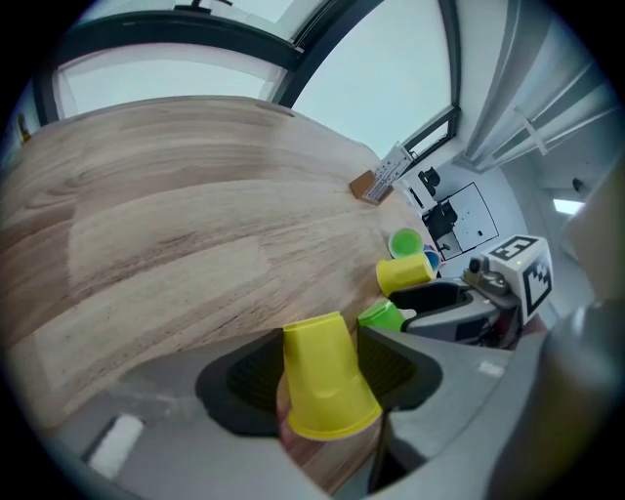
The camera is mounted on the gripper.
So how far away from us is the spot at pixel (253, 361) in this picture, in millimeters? 58 millimeters.
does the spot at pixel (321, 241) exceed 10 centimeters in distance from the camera Yes.
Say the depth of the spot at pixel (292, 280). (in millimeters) 151 millimeters.
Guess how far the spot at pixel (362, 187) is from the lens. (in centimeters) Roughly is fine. 29 centimeters.
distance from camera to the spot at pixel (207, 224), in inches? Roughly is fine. 5 inches.
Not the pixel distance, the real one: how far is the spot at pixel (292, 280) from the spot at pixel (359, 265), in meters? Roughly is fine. 0.12 meters.
